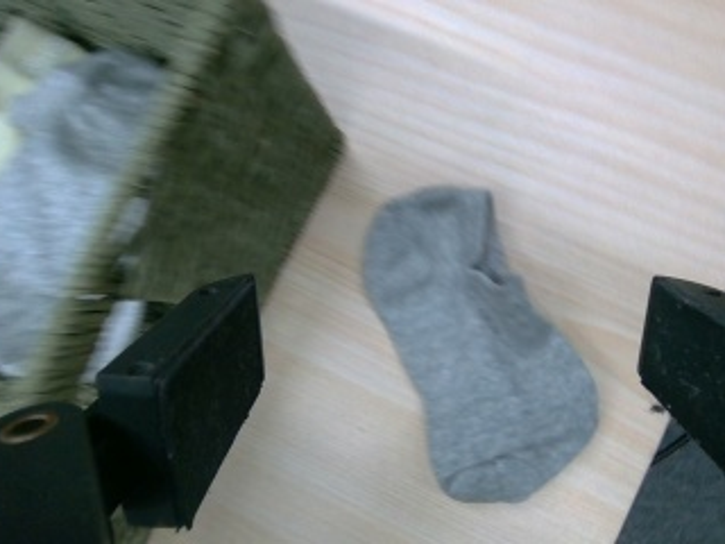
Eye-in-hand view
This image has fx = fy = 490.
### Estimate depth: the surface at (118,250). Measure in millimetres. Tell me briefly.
131 mm.

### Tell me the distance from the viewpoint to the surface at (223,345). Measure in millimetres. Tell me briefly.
Estimated at 82 mm.

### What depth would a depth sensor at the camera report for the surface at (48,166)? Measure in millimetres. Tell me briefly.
About 202 mm from the camera.

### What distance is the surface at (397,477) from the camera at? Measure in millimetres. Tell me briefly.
Maybe 228 mm.

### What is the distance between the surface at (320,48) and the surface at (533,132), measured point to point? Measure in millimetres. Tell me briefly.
Roughly 113 mm.

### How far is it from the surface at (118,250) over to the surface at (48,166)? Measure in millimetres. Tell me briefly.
Approximately 99 mm.

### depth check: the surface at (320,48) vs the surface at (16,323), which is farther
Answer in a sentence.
The surface at (320,48) is deeper.

